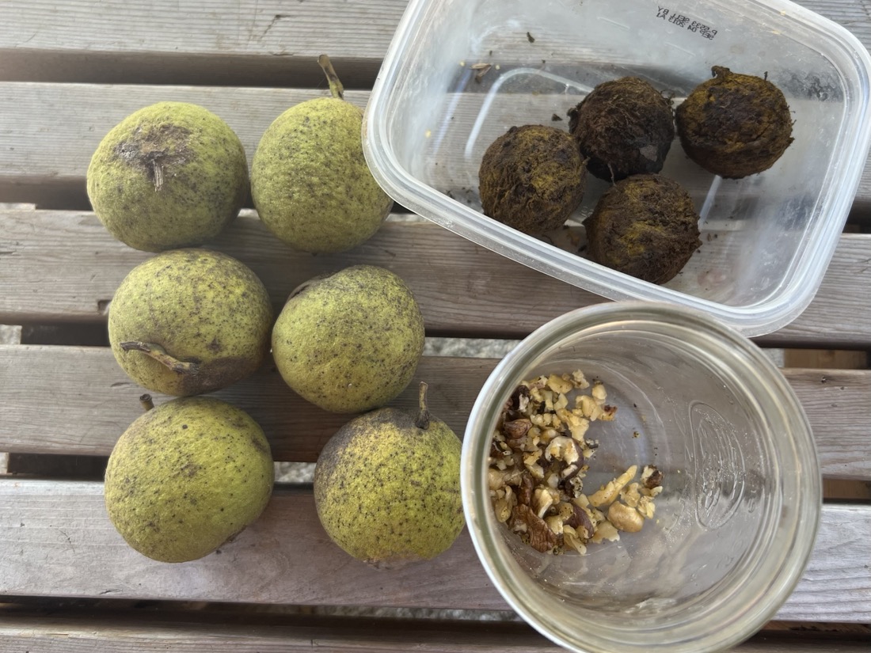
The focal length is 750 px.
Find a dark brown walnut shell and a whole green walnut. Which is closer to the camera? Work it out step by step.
Dark brown walnut shell: at (734, 123), depth ≈ 29.0 cm
Whole green walnut: at (317, 176), depth ≈ 25.8 cm
Depths: 25.8 < 29.0
Closer: whole green walnut
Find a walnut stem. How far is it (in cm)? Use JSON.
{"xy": [161, 356], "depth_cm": 24.7}
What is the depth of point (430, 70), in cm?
31.9
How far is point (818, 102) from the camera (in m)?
0.317
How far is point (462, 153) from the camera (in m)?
0.332
